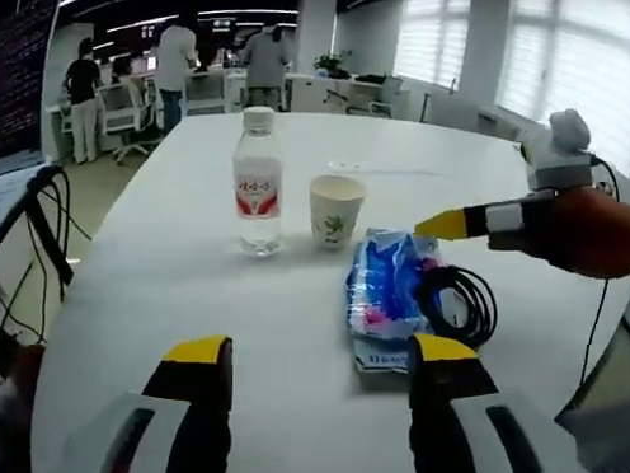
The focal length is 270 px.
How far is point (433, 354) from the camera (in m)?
0.078
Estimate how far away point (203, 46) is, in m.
2.349
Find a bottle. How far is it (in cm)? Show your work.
Position in the image: (255, 162)
Edges: (235, 181), (281, 181)
Apparent span = 281 - 235 = 46 px
Real span ≈ 4.9 cm
Distance = focal length · real span / apparent span = 270 · 4.9 / 46 = 28.8 cm
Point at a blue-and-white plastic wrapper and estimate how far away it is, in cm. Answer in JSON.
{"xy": [391, 260], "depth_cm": 30.2}
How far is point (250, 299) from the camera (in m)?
0.278
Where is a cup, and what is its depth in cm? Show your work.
Position in the image: (338, 196)
Edges: (337, 176), (337, 248)
Apparent span = 248 - 176 = 72 px
Real span ≈ 9.5 cm
Distance = focal length · real span / apparent span = 270 · 9.5 / 72 = 35.6 cm
